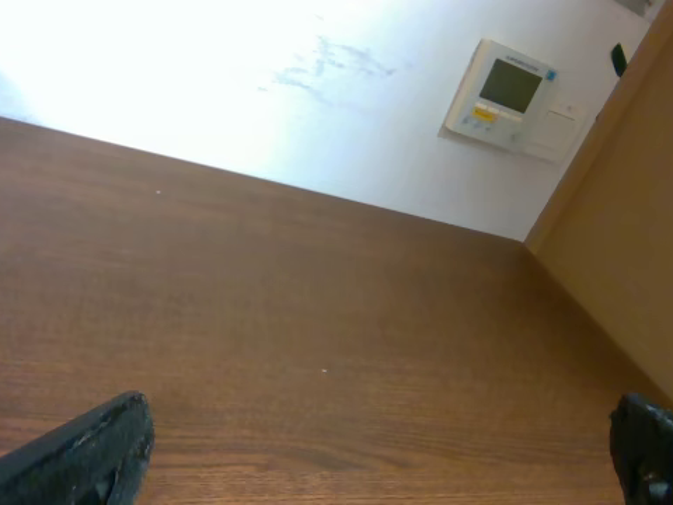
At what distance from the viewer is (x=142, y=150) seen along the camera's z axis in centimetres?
57.4

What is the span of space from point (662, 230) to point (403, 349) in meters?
0.39

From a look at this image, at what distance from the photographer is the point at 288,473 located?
27.5 cm

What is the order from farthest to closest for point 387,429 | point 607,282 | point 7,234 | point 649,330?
point 607,282 → point 649,330 → point 7,234 → point 387,429

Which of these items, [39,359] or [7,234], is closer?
[39,359]

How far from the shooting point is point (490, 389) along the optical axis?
1.324 ft

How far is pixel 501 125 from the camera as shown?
0.64 meters

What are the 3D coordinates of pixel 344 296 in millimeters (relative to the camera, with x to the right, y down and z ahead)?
(9, 44, 454)

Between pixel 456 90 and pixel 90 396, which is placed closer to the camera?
pixel 90 396

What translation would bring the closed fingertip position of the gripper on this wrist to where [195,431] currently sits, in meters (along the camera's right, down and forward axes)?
(-0.092, 0.073, 0.185)

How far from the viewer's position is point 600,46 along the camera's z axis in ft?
1.99

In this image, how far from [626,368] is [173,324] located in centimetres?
51.1

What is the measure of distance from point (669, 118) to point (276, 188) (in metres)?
0.53

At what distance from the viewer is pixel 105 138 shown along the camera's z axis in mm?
564

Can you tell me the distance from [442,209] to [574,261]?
21.6cm

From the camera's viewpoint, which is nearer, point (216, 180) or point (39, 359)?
point (39, 359)

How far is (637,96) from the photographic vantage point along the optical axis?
62.1 centimetres

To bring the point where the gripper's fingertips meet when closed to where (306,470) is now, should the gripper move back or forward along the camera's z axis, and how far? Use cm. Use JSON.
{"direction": "forward", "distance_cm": 18.6}

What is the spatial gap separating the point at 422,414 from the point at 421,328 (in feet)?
0.37

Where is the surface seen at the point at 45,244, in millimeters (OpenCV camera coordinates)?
(-228, -6, 377)

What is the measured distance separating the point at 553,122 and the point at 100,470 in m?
0.72

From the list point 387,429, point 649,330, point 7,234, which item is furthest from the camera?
point 649,330

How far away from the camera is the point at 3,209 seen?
39.7 centimetres

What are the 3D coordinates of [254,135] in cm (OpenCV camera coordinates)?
(-10.3, -15.0, 59.3)

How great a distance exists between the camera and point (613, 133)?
2.125ft

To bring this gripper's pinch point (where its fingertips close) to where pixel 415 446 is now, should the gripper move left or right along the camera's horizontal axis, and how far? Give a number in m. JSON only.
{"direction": "right", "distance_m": 0.049}

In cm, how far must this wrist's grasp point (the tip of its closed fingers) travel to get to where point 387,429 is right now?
25.2
